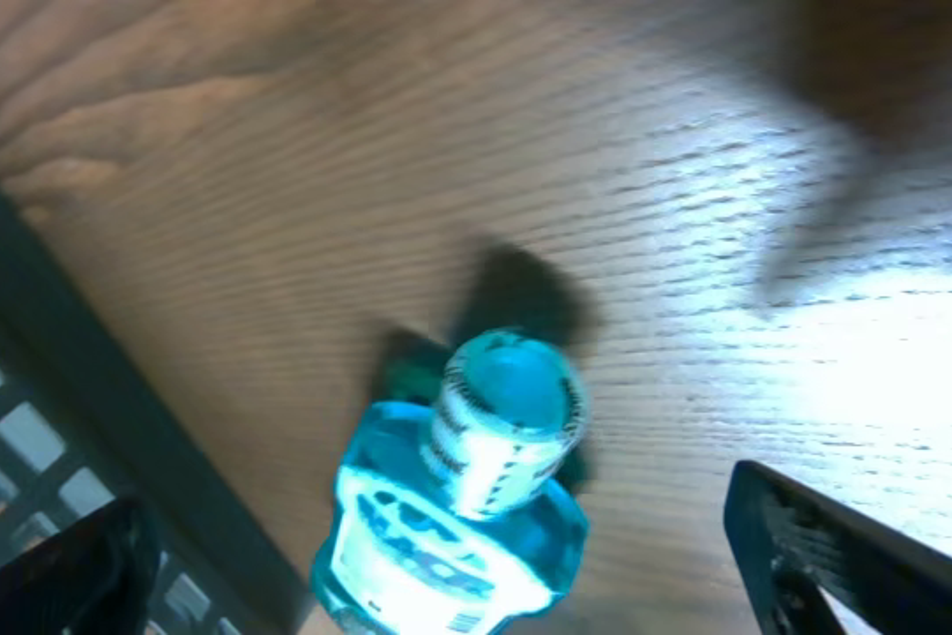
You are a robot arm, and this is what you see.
Relative to the gripper's current aim, how far over and up or down is the bottle at (x=450, y=554)? Round it. Tell me briefly.
Answer:
Roughly 0 in right and 2 in down.
Question for the scene: gripper goes 2 in ahead in its facing direction — is the bottle at (x=450, y=554) still beyond it?
Answer:
no
